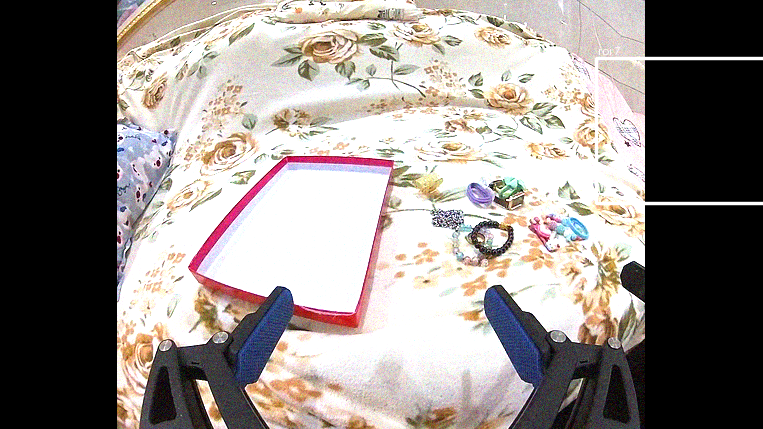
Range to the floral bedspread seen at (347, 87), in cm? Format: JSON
{"result_cm": 56.9}
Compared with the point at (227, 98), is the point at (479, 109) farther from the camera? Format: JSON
{"result": true}
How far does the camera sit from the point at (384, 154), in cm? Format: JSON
{"result_cm": 46.3}
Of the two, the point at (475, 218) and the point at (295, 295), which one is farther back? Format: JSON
{"result": "point at (475, 218)"}
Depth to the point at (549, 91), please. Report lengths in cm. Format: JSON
{"result_cm": 57.5}
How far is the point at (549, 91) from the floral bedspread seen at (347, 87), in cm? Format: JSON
{"result_cm": 68.8}
